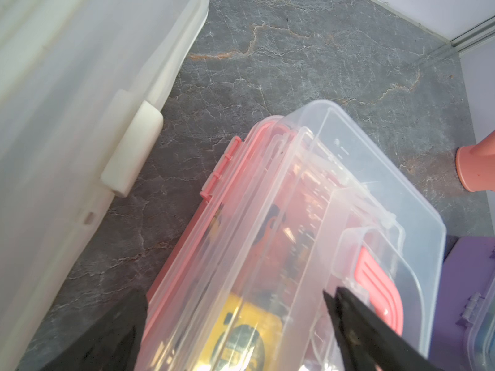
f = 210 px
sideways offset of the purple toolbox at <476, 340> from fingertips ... 28.6 cm to the right
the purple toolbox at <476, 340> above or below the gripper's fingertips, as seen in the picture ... below
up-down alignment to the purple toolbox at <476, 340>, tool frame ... 17.7 cm down
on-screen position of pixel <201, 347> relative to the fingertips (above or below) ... below
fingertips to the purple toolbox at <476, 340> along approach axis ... 7.7 cm
